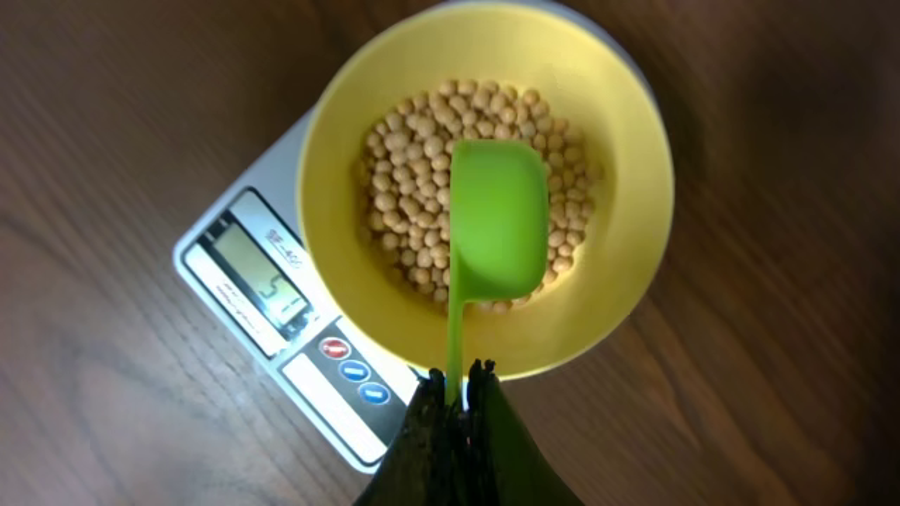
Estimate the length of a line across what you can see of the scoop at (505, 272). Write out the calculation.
Actual size: about 2.2 cm
Opposite edges: (450, 271), (541, 274)
Size in the image = sqrt((541 - 450)^2 + (274 - 271)^2) = 91 px
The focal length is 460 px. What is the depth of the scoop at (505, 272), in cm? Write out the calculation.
Depth = focal length * actual size / size in the image = 460 * 2.2 / 91 = 11.1 cm
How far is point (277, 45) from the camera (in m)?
0.222
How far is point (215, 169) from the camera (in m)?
0.230
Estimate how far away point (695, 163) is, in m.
0.220
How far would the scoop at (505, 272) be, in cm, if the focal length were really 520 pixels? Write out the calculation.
Depth = focal length * actual size / size in the image = 520 * 2.2 / 91 = 12.6 cm
